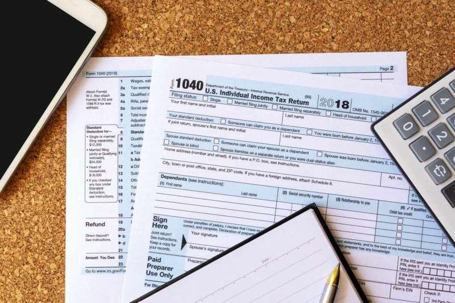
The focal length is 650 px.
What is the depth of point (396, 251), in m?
0.403
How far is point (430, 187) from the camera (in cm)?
38.9
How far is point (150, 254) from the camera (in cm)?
41.0
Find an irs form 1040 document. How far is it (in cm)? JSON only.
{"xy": [275, 173], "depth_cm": 41.0}
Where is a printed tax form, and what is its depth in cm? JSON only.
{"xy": [122, 143], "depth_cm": 41.8}
